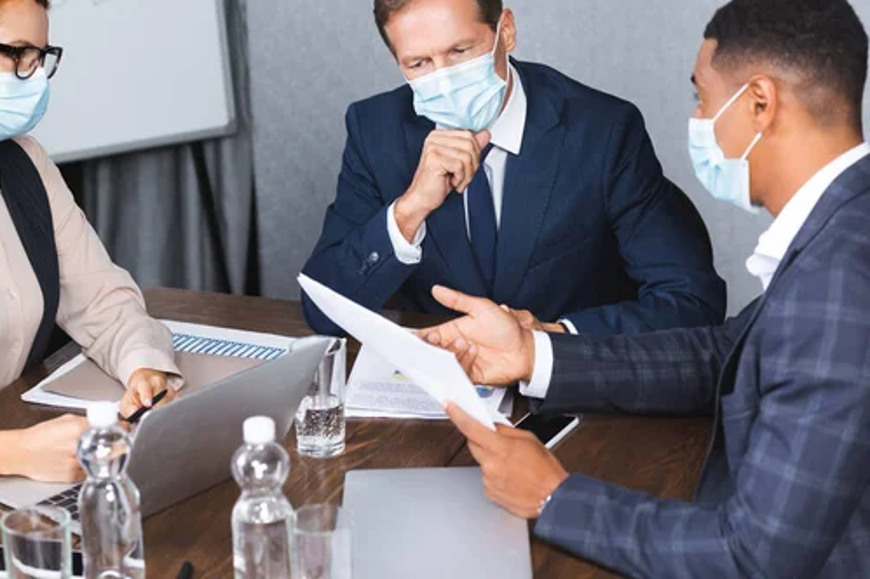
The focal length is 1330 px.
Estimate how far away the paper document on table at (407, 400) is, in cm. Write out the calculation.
Edge pixels: (345, 386), (507, 391)
Actual span ≈ 21.3 cm
Apparent span = √((507 - 345)² + (391 - 386)²) = 162 px
Distance from the camera = focal length × actual span / apparent span = 1330 × 21.3 / 162 = 174.9 cm
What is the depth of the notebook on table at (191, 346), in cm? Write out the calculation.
Edge pixels: (27, 391), (290, 348)
Actual span ≈ 37.9 cm
Apparent span = √((290 - 27)² + (391 - 348)²) = 266 px
Distance from the camera = focal length × actual span / apparent span = 1330 × 37.9 / 266 = 189.5 cm
